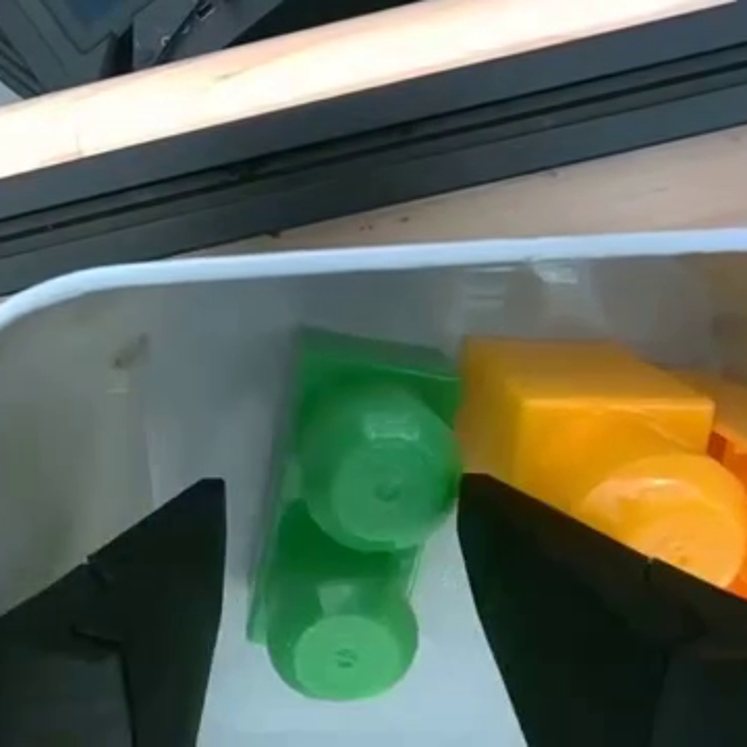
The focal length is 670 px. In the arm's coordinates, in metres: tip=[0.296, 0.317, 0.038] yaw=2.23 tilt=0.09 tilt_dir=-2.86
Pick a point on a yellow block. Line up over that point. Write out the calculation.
Yellow block: pixel (602, 457)
Spot straight below the gripper: (339, 497)
Gap right in the picture ≈ 0.036 m
Gap up in the picture ≈ 0.012 m
Picture right, in the arm's axes = (cos(yaw), sin(yaw)) = (cos(2.23), sin(2.23)) = (-0.612, 0.790)
Picture up, in the arm's axes = (-sin(yaw), cos(yaw)) = (-0.790, -0.612)
Move = gap right × picture right + gap up × picture up = 0.036 × (-0.612, 0.790) + 0.012 × (-0.790, -0.612) = (-0.032, 0.021) m
Goal = tip + move = (0.296, 0.317) + (-0.032, 0.021) = (0.264, 0.338) m
Length of the move = √((-0.032)² + 0.021²) = 0.038 m
Lined up before moving (within 0.02 m)? 0.038 ≥ 0.02, so no
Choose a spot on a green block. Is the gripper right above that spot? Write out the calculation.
Green block: pixel (353, 544)
Spot straight below the gripper: (339, 497)
Gap right in the picture ≈ 0.002 m
Gap up in the picture ≈ -0.007 m
Picture right, in the arm's axes = (cos(yaw), sin(yaw)) = (cos(2.23), sin(2.23)) = (-0.612, 0.790)
Picture up, in the arm's axes = (-sin(yaw), cos(yaw)) = (-0.790, -0.612)
Move = gap right × picture right + gap up × picture up = 0.002 × (-0.612, 0.790) + (-0.007) × (-0.790, -0.612) = (0.004, 0.006) m
Goal = tip + move = (0.296, 0.317) + (0.004, 0.006) = (0.300, 0.323) m
Length of the move = √(0.004² + 0.006²) = 0.007 m
Lined up (within 0.02 m)? 0.007 < 0.02, so yes
